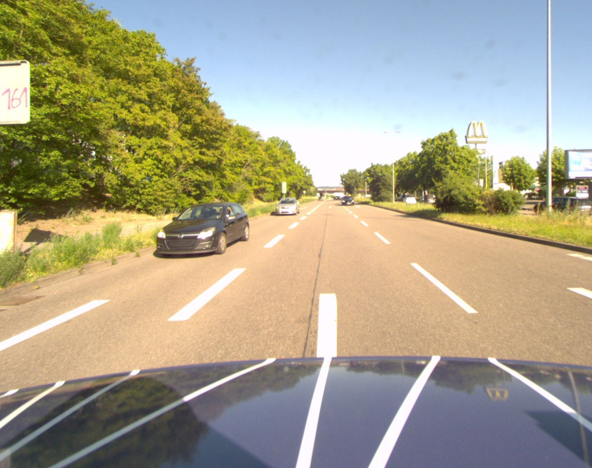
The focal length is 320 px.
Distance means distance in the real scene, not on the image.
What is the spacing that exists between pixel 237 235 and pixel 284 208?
16.3 meters

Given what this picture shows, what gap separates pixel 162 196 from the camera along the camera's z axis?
19.2 m

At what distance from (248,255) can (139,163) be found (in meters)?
11.8

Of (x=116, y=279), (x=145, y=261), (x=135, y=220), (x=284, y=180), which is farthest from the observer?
(x=284, y=180)

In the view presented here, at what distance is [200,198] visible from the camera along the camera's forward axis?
87.4 ft

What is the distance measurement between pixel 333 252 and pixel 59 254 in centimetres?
638

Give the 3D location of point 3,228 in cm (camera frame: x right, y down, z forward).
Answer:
(-547, -15, 656)

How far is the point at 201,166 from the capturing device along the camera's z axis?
2836 cm

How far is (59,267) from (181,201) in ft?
49.7

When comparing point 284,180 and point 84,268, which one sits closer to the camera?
point 84,268

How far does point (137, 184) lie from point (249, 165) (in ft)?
92.4

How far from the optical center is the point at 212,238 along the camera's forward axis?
8.95 m

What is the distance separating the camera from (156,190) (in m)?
18.5

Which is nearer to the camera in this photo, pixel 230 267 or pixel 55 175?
pixel 230 267

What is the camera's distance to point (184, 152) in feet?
67.7

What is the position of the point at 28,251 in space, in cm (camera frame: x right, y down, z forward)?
(-645, 37, 848)

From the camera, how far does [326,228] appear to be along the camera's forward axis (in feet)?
52.7

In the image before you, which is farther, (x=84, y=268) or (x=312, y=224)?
(x=312, y=224)

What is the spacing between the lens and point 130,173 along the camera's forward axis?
659 inches

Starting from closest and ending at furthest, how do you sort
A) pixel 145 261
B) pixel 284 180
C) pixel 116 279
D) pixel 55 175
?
pixel 116 279
pixel 145 261
pixel 55 175
pixel 284 180

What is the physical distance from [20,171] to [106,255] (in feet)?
18.9

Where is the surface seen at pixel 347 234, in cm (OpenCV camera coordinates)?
(213, -2, 1345)

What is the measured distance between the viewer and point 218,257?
926cm
